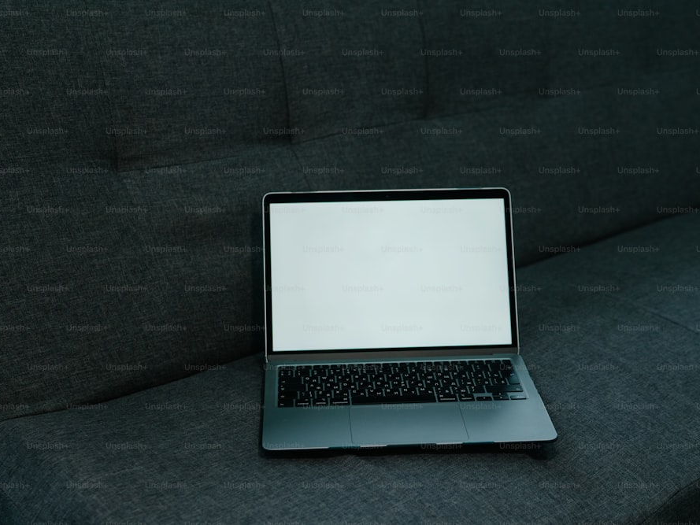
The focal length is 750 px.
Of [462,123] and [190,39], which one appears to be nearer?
[190,39]

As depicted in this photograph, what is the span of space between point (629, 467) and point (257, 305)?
0.60 metres

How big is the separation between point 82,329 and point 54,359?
0.05m

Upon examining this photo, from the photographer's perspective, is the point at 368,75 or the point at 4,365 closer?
the point at 4,365

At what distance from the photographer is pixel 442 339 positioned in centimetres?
115

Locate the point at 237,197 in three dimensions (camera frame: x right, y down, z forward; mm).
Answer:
(-179, -104, 1199)

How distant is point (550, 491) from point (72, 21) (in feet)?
2.97

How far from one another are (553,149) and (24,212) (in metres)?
1.02

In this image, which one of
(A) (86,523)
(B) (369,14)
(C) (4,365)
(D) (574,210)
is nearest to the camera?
(A) (86,523)

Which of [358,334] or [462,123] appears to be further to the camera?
[462,123]

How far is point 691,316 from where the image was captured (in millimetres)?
1272

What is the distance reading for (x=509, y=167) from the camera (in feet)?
4.89

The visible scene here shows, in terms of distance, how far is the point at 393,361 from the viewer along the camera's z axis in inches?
44.5

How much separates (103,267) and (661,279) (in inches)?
39.1

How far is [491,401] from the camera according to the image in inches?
40.5

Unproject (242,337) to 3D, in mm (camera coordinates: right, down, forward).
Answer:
(-173, 120, 1211)

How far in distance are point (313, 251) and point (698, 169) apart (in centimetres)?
108

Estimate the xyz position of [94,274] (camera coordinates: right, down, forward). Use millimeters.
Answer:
(-366, 17, 1085)

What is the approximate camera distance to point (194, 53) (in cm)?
118

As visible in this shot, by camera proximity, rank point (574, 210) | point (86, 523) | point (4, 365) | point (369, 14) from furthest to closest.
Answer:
1. point (574, 210)
2. point (369, 14)
3. point (4, 365)
4. point (86, 523)

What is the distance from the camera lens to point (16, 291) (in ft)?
3.38

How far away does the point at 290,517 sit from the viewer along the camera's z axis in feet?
2.78

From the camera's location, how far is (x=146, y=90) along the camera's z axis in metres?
1.14
